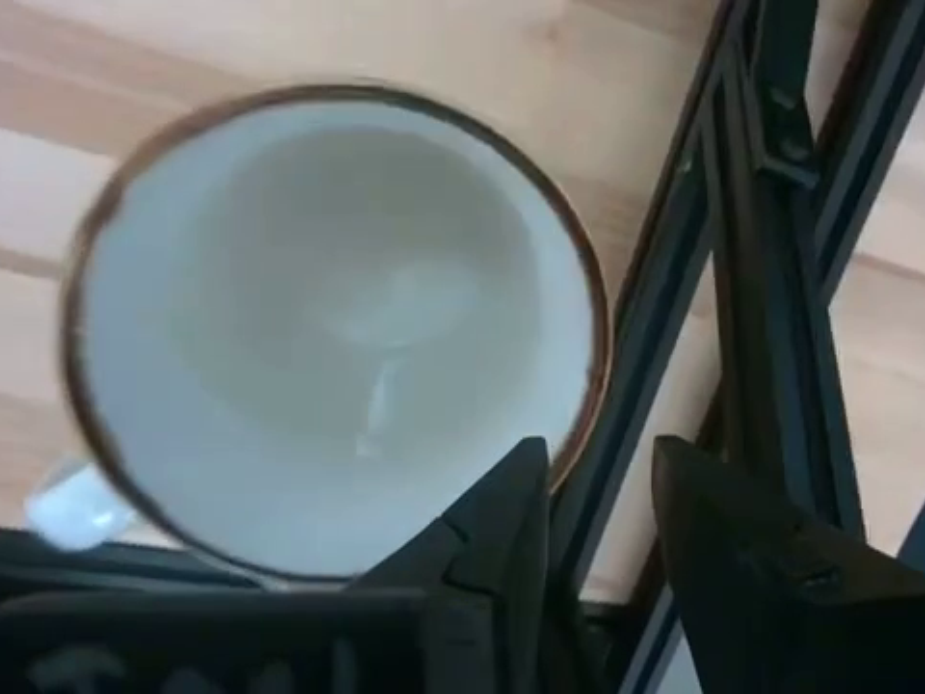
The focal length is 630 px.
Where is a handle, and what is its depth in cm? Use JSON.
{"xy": [78, 506], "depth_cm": 12.1}
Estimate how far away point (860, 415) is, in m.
0.283
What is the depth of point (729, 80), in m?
0.191
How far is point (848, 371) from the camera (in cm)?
27.4
